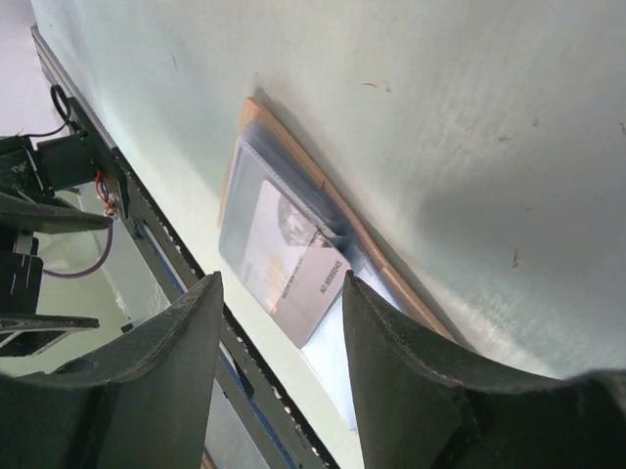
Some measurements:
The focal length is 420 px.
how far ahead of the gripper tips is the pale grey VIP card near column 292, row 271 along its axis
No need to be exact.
1 in from the fingertips.

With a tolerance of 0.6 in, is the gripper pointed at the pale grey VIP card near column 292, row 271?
no

